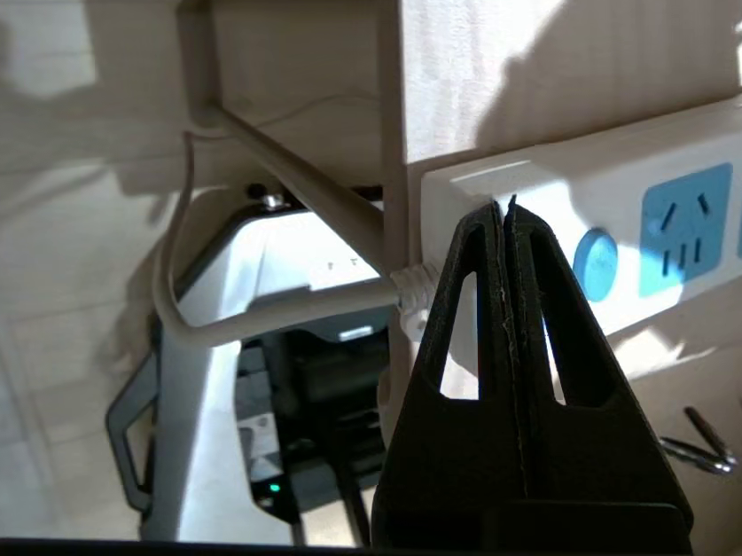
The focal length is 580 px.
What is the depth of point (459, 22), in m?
0.150
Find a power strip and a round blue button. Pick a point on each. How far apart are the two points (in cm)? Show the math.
Power strip: pixel (672, 195), depth ≈ 15.6 cm
Round blue button: pixel (597, 251), depth ≈ 14.6 cm
Gap in the image plane ≈ 2.8 cm
Depth gap = 15.6 − 14.6 = 1.0 cm
Distance = √(gap in the image plane² + depth gap²) = √(2.8² + 1.0²) = 3.0 cm
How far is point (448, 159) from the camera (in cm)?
16.1
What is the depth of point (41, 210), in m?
0.778
